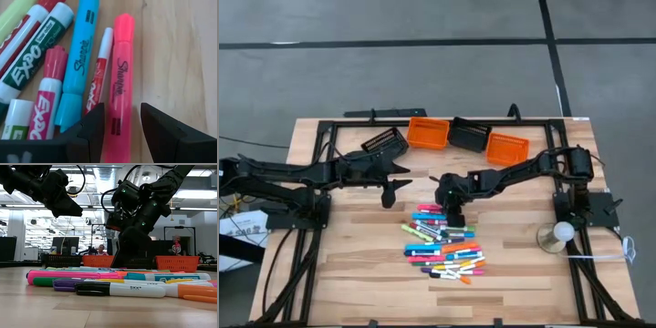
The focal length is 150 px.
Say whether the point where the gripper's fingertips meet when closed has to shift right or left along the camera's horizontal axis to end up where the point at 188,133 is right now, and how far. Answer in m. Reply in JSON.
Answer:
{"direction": "right", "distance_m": 0.024}

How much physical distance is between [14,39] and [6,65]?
2.2 centimetres

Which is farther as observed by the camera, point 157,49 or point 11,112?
point 157,49

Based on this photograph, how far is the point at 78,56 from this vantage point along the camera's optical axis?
4.47 inches

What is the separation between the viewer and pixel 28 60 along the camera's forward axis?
11.3 cm

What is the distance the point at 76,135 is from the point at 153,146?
0.047 meters

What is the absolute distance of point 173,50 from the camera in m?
0.135

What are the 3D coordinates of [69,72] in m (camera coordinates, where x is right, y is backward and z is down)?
(-0.029, -0.111, -0.007)

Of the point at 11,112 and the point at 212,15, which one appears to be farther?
the point at 212,15

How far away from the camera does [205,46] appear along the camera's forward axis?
136mm

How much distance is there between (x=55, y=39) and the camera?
124mm

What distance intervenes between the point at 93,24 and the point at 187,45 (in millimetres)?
89

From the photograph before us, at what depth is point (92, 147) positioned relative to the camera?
0.063 metres

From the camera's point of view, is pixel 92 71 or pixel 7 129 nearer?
pixel 7 129

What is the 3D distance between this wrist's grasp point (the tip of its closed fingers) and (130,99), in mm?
8

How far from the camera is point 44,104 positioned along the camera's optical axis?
104 mm

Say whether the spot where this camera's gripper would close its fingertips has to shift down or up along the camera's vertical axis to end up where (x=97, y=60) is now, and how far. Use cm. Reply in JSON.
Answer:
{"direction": "up", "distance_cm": 3.6}

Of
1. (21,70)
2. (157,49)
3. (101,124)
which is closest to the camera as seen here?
(101,124)

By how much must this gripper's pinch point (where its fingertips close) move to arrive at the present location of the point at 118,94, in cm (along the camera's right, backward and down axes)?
(-0.3, 0.1, -0.9)

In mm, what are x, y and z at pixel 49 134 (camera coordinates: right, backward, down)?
(-42, -103, 38)

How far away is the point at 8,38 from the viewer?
0.382ft

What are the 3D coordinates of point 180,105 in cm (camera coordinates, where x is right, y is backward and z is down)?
(6.0, -12.3, 2.0)

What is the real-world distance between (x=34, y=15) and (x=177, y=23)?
131mm

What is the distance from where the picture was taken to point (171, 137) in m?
0.063

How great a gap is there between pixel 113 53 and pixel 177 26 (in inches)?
2.83

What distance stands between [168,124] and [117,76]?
0.173 feet

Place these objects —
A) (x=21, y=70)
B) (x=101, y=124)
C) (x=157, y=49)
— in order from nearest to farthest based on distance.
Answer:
1. (x=101, y=124)
2. (x=21, y=70)
3. (x=157, y=49)
